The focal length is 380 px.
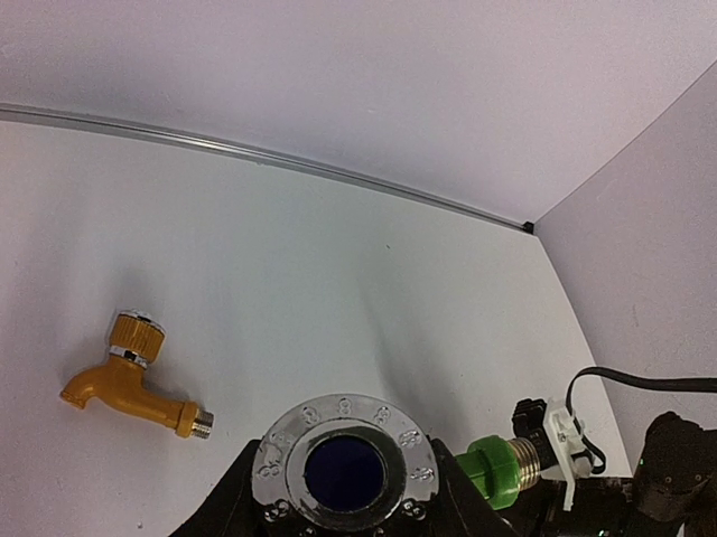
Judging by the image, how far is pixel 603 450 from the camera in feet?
1.621

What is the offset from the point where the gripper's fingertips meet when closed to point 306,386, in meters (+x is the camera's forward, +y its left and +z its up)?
(0.222, 0.037, -0.056)

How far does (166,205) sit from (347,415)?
0.333 m

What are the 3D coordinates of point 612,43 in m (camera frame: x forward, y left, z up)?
(0.413, -0.396, 0.330)

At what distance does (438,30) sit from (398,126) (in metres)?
0.153

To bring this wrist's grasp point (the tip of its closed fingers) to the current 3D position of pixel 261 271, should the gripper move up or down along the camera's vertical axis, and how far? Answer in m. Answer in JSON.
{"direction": "up", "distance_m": 0.043}

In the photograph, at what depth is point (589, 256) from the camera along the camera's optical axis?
0.696m

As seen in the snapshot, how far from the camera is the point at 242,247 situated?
362 millimetres

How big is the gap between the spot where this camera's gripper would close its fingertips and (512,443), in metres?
0.058

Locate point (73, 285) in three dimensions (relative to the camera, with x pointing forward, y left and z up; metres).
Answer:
(0.251, 0.221, -0.019)

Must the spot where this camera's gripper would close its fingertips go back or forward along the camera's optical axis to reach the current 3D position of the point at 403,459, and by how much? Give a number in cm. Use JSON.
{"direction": "back", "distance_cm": 2.6}

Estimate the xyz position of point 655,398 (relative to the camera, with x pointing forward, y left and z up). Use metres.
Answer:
(0.527, -0.581, -0.260)

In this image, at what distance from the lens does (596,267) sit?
681 mm

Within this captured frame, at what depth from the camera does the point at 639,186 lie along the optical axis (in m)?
0.609

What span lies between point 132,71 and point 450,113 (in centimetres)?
41.8

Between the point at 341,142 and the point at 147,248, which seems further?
the point at 341,142

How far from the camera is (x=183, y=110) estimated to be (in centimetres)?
40.6

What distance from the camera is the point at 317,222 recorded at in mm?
437

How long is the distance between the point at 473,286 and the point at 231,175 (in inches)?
14.20

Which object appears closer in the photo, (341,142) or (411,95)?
(411,95)

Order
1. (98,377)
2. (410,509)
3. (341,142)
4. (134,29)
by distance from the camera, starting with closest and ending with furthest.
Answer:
1. (410,509)
2. (98,377)
3. (134,29)
4. (341,142)

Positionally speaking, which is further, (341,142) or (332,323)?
(341,142)

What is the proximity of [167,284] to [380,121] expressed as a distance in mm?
348

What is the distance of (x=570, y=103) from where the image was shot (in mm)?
514

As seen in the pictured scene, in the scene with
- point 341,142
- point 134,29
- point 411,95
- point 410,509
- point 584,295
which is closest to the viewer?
point 410,509

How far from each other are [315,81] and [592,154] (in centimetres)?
57.3

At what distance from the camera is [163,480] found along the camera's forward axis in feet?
0.700
